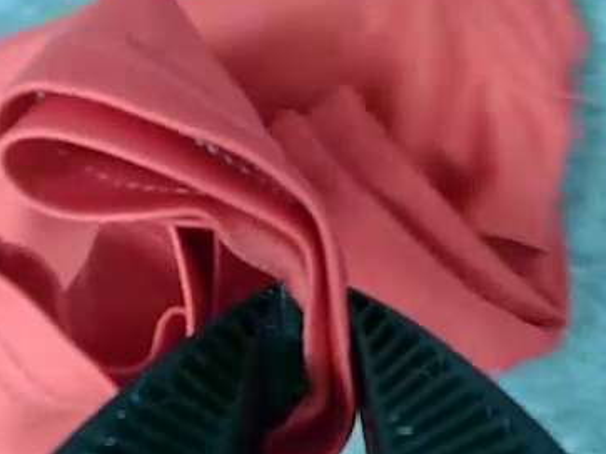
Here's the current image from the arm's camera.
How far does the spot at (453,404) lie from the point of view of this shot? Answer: ~98 millimetres
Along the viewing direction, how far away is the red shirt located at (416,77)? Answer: ~207 millimetres
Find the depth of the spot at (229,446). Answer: ~98 millimetres
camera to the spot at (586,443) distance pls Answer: ~228 millimetres
